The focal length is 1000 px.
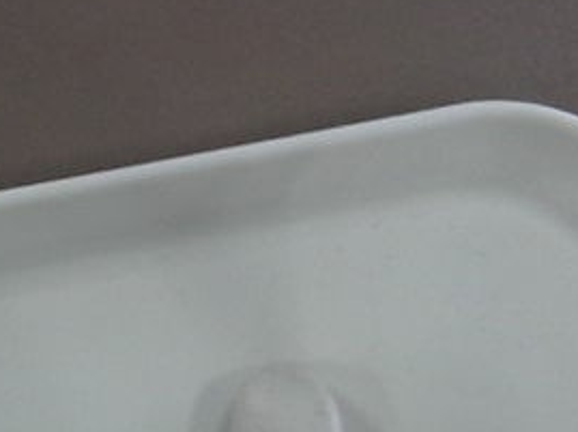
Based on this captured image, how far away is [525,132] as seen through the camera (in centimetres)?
17.5

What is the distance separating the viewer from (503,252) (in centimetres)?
17.7

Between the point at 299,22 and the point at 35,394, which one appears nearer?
the point at 35,394

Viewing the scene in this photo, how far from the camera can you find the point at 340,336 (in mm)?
171

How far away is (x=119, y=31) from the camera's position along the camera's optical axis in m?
0.185

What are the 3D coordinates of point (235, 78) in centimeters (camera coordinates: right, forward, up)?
(-1.0, 18.4, 2.5)

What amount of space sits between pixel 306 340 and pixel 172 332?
23 millimetres

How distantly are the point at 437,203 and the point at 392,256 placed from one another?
1.3 centimetres

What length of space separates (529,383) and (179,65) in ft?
0.274

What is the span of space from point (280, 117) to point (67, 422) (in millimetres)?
66

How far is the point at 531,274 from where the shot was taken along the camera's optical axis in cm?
17.6

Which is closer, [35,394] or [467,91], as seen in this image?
[35,394]

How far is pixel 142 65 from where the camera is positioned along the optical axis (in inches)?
7.22

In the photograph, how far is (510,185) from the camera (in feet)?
0.584

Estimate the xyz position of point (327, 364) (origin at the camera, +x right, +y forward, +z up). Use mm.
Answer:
(6, 170, -25)

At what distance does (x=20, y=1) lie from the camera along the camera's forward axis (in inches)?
7.29

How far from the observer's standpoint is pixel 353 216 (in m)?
0.176

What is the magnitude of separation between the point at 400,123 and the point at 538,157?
25 millimetres

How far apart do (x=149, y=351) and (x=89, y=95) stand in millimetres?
49

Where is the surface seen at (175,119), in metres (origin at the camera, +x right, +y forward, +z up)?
(-0.021, 0.181, 0.018)
